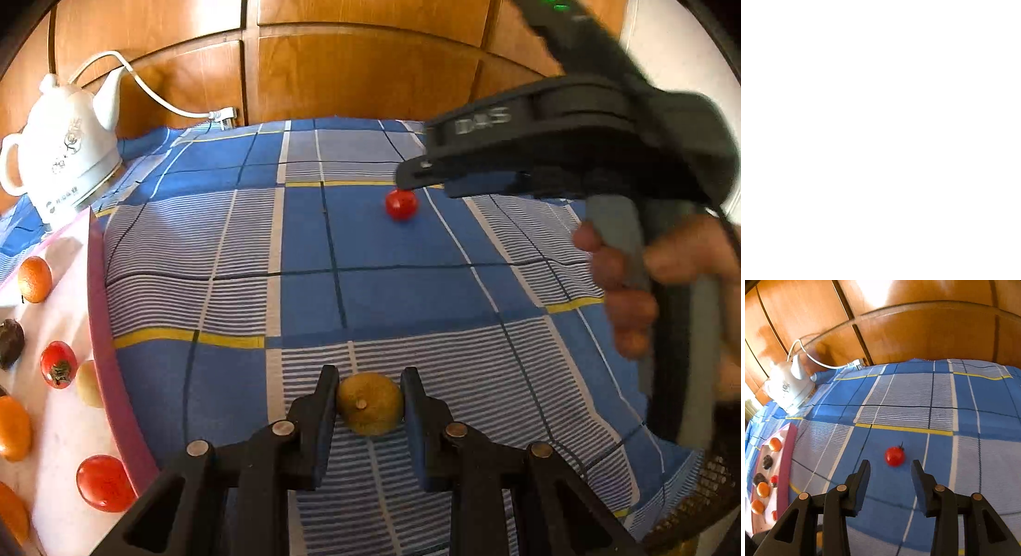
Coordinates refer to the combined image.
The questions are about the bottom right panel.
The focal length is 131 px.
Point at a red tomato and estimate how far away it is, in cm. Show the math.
Pixel: (894, 455)
Edges: (891, 447), (899, 466)
Size in pixels = sqrt((899 - 891)^2 + (466 - 447)^2) = 21 px
True size: about 2.6 cm
Depth = focal length * true size / size in pixels = 131 * 2.6 / 21 = 16.2 cm
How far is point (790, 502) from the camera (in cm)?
15.6
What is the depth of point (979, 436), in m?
0.155
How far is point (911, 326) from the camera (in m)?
0.255
